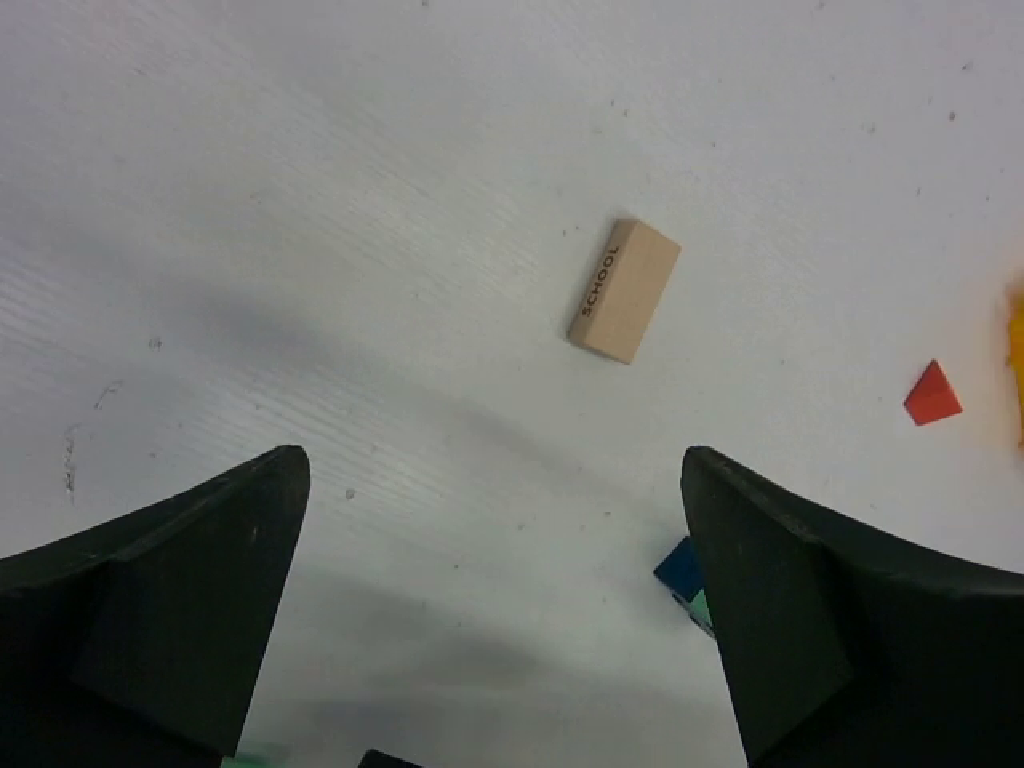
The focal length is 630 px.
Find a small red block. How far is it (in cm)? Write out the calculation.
Position in the image: (933, 394)
Endpoints: (918, 378), (940, 419)
Size in pixels = √((940 - 918)² + (419 - 378)²) = 47 px
Physical size ≈ 3.2 cm
Depth = focal length × physical size / size in pixels = 630 × 3.2 / 47 = 42.9 cm
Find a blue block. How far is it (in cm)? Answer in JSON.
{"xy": [679, 565], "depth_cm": 34.5}
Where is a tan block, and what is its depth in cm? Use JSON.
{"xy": [626, 290], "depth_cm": 27.6}
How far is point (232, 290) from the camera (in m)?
0.218
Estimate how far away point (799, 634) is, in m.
0.089
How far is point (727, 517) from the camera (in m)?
0.120
